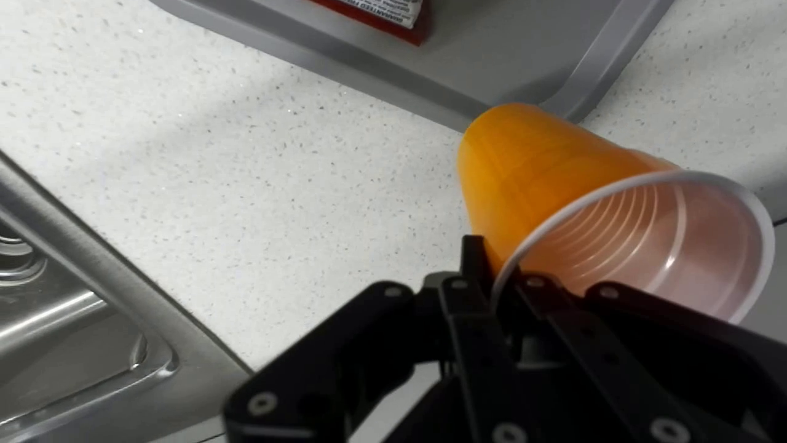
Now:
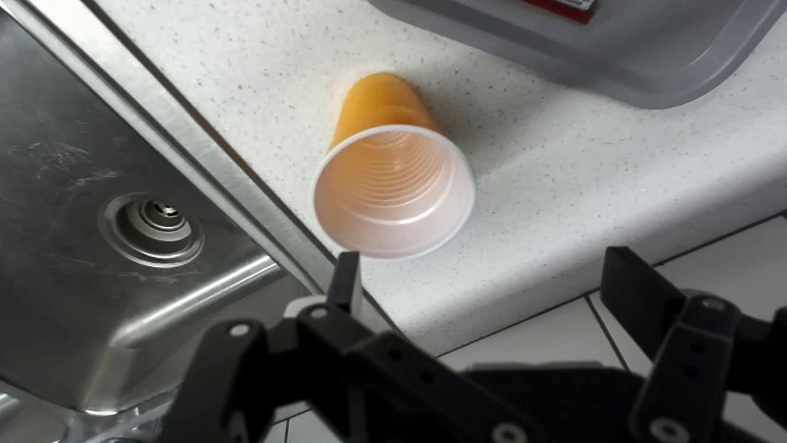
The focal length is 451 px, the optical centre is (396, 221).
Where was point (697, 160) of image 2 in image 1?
hidden
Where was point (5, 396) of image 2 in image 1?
out of view
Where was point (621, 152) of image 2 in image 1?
hidden
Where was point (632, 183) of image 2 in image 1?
hidden
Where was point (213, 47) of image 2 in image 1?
out of view
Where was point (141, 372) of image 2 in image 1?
out of view
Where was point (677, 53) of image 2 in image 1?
[530, 72]
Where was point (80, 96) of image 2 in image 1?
out of view
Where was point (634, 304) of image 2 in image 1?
on the gripper
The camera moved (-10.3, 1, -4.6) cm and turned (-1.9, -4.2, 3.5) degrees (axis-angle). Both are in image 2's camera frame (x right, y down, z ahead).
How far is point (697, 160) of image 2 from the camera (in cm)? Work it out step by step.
Same point in image 1: hidden, so can't triangulate
Depth ≈ 39.4 cm
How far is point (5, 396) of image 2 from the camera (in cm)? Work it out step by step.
Same point in image 1: out of view, so can't triangulate
Depth ≈ 56.4 cm
